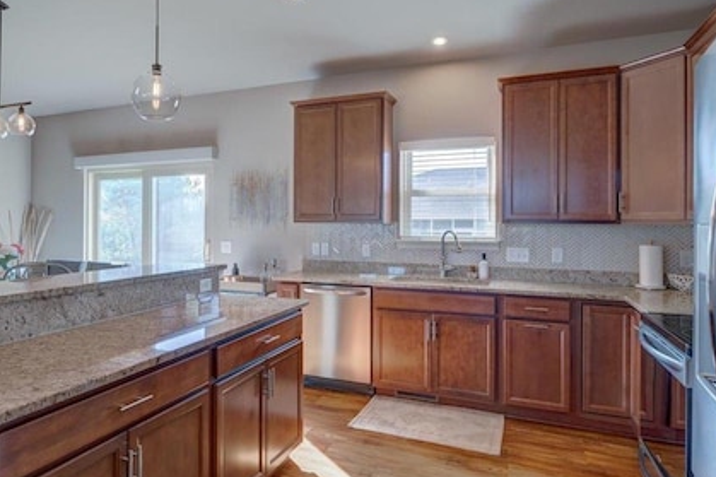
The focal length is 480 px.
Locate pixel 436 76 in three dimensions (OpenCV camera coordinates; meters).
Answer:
(0.66, -1.42, 4.20)

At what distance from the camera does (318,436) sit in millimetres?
3117

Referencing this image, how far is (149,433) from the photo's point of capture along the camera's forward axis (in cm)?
158

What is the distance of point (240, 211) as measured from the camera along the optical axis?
191 inches

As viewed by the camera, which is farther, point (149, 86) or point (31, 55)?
point (31, 55)

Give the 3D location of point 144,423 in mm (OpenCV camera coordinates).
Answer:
(-726, 622, 1553)

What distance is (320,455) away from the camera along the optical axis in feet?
9.46

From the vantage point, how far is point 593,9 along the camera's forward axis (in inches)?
134

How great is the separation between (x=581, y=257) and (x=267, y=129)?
9.87 feet

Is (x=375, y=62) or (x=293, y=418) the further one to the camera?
(x=375, y=62)

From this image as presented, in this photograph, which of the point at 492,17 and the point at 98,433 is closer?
the point at 98,433

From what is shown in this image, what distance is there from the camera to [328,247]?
4.58 metres

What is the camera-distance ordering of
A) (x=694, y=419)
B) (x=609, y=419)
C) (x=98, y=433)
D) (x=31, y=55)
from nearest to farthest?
(x=98, y=433), (x=694, y=419), (x=609, y=419), (x=31, y=55)

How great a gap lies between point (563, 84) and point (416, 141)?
1.20 metres

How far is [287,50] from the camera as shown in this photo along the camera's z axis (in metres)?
3.96

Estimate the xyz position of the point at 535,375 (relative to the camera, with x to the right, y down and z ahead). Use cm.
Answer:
(119, 93, 350)

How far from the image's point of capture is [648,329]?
245 centimetres

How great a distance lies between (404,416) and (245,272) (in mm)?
2224

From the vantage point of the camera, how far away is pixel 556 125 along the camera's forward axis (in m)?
3.63

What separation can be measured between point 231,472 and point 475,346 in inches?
82.0

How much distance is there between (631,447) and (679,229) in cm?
154

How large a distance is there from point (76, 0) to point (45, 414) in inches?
135

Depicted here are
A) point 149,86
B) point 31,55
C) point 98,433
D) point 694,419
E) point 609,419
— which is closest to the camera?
point 98,433
